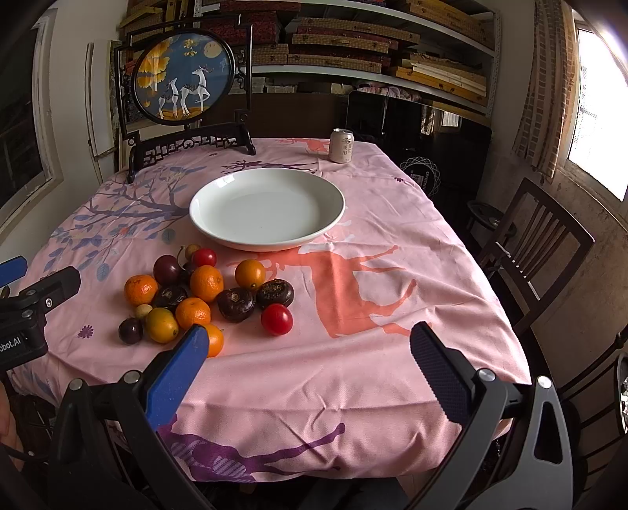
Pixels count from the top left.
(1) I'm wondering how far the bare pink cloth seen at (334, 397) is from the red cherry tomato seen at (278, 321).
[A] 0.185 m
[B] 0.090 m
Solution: [B] 0.090 m
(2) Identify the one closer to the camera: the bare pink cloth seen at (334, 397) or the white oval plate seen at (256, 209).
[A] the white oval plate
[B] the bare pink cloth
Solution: [B] the bare pink cloth
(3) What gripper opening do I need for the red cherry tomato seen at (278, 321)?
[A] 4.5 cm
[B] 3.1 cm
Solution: [B] 3.1 cm
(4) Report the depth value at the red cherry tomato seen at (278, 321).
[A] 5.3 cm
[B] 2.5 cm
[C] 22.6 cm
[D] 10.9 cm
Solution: [C] 22.6 cm
